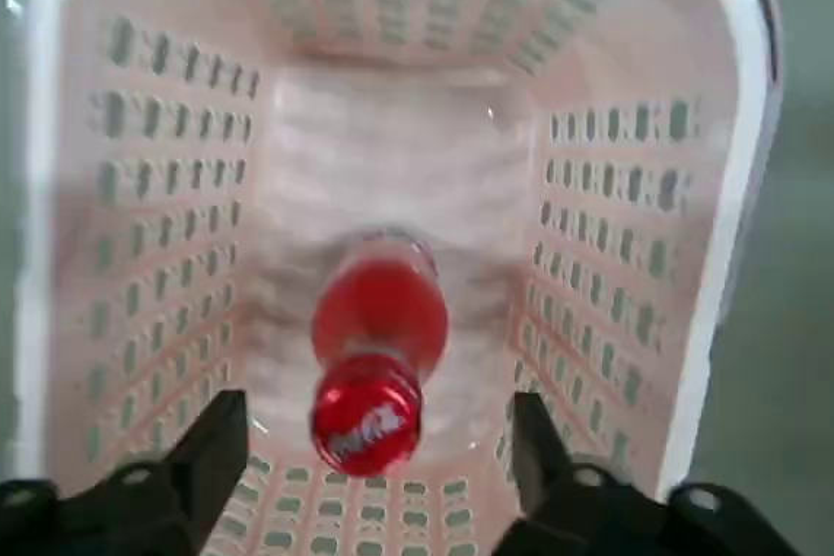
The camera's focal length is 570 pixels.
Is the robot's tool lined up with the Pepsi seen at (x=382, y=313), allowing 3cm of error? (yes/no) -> yes
